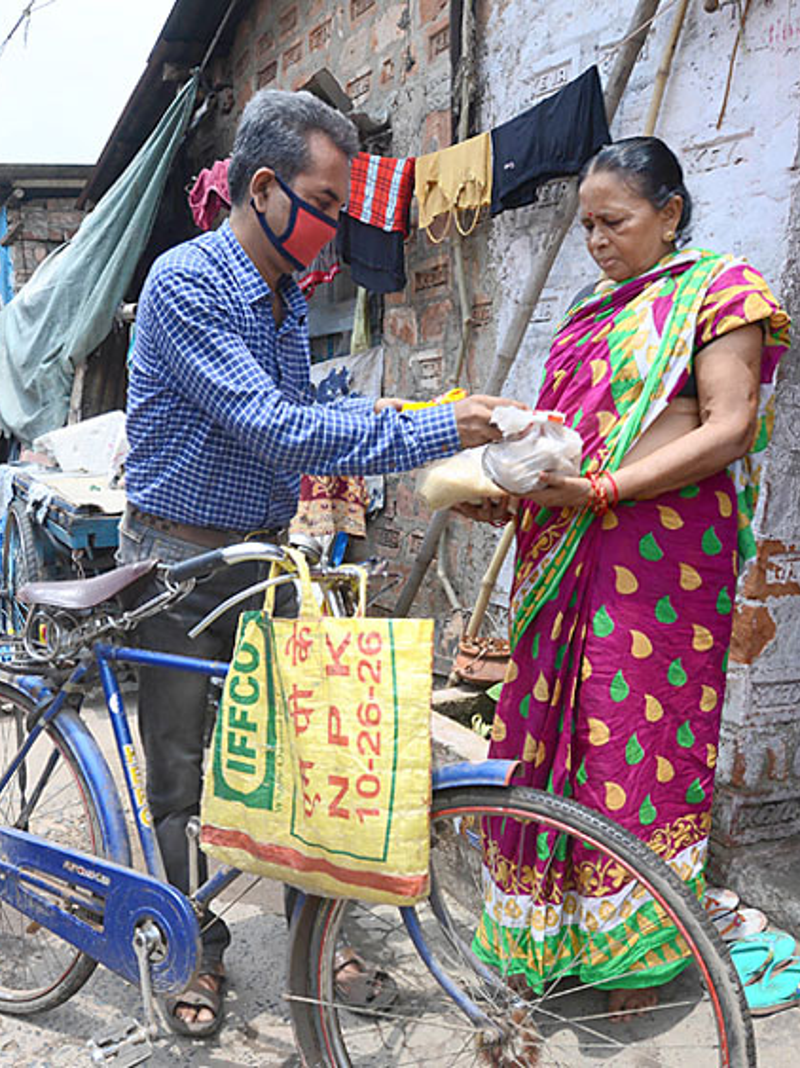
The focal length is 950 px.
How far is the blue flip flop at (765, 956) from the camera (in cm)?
230.5
